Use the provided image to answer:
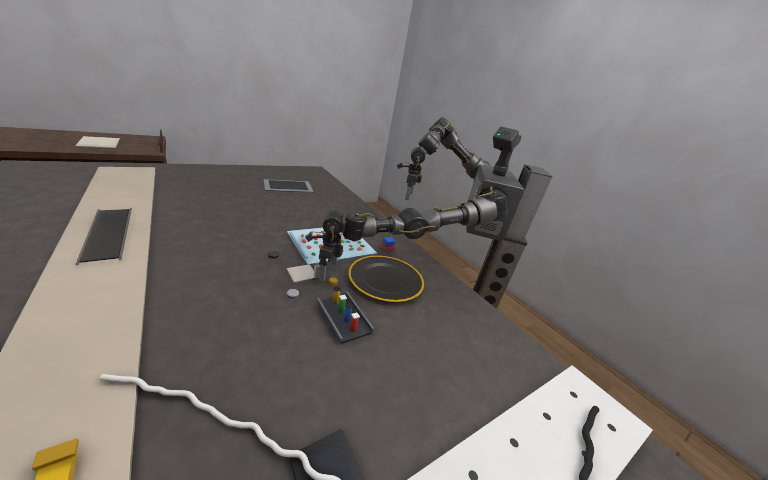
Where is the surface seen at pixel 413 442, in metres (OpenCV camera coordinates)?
(0.069, 0.470, 0.687)

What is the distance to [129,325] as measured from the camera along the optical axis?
2.664 feet

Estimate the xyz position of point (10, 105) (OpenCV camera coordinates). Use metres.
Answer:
(-2.595, -0.935, 2.055)

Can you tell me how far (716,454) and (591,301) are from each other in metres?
0.961

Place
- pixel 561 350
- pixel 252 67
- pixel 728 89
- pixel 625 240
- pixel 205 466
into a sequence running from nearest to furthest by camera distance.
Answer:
1. pixel 205 466
2. pixel 728 89
3. pixel 625 240
4. pixel 561 350
5. pixel 252 67

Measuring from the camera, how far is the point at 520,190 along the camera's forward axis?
1.292m

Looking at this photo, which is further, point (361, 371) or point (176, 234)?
point (176, 234)

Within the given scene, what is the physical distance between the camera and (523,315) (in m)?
2.443

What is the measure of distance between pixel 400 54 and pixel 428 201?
1674 millimetres

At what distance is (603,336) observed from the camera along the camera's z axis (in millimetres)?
2119

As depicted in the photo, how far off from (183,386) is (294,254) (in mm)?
651

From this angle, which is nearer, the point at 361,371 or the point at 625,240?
the point at 361,371

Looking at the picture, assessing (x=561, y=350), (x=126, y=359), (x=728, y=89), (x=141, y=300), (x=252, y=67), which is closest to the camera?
(x=126, y=359)

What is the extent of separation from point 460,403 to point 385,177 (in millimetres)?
3650

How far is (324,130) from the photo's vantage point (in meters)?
3.288

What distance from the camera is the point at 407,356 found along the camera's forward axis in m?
0.904

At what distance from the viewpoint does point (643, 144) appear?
1.815m

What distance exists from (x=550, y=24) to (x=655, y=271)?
1869mm

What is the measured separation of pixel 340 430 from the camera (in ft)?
2.199

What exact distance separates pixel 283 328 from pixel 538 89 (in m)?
2.506

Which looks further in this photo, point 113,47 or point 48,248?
point 113,47

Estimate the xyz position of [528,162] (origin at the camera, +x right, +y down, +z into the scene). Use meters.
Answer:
(1.188, -0.637, 2.432)

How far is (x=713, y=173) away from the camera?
1.588 metres
